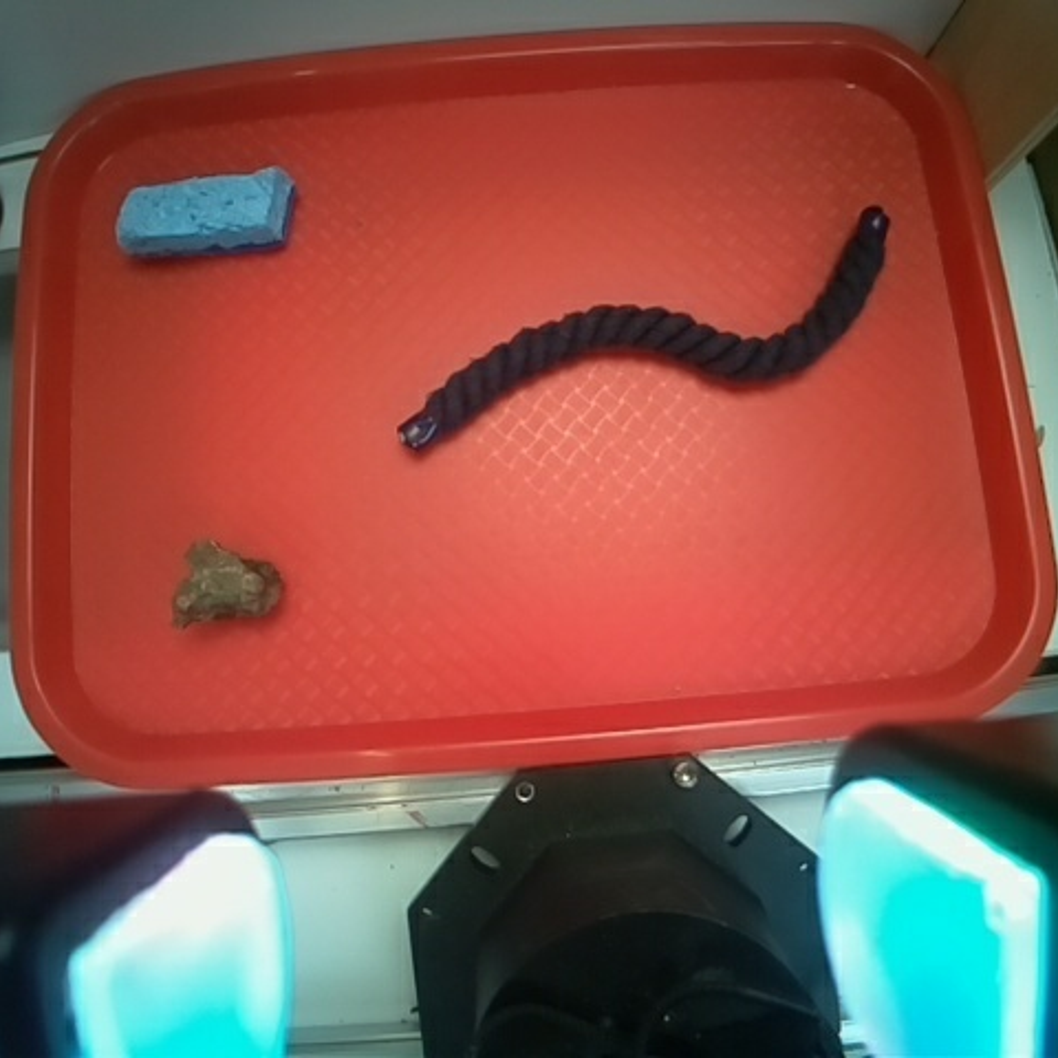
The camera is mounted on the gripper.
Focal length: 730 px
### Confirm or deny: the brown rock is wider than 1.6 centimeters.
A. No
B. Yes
B

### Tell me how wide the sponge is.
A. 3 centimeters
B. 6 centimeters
A

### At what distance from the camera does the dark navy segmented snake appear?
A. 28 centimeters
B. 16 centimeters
A

